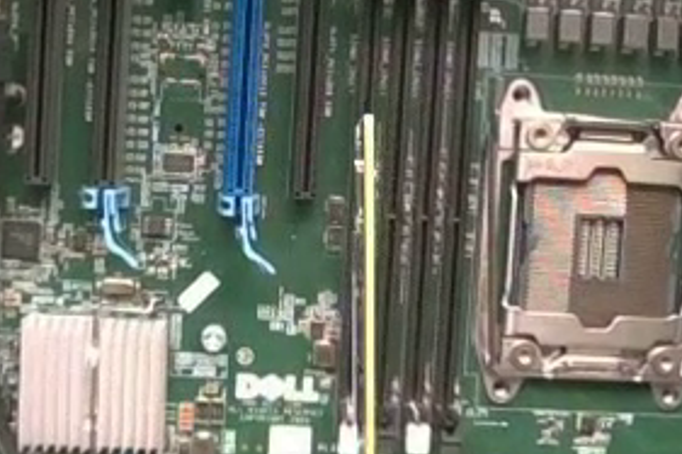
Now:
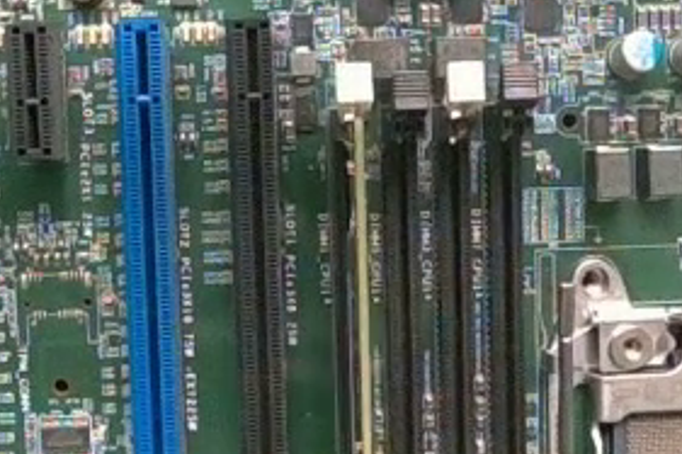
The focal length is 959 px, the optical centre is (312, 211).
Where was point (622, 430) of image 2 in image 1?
[530, 189]
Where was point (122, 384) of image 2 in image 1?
[218, 131]
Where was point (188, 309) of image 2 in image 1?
[264, 87]
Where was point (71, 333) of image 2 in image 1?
[188, 95]
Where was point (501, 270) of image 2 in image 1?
[462, 80]
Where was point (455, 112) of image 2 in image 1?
out of view
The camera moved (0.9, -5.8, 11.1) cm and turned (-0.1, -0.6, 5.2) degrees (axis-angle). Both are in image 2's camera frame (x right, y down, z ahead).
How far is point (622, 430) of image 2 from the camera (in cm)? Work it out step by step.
Match in image 1: (530, 189)
Lens distortion: small
With the camera's turn undone = (530, 189) rotated by (0.1, 0.6, -5.2) degrees = (538, 167)
Shift in y = 167 - 430 = -263 px
Pixels from centre = 167 - 211 = -44 px
Depth = (focal length * move down - pixels from centre * move ahead) / shift = (959 * (-5.8) - (-44) * 11.1) / (-263) = (-5562.2 - (-488.4)) / (-263) = -5073.8 / (-263) = 19.3 cm
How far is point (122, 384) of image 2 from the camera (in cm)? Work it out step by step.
Match in image 1: (218, 131)
Lens distortion: small
With the camera's turn undone = (218, 131) rotated by (0.1, 0.6, -5.2) degrees = (221, 138)
Shift in y = 138 - 384 = -246 px
Pixels from centre = 138 - 211 = -73 px
Depth = (focal length * move down - pixels from centre * move ahead) / shift = (959 * (-5.8) - (-73) * 11.1) / (-246) = (-5562.2 - (-810.3)) / (-246) = -4751.9 / (-246) = 19.3 cm
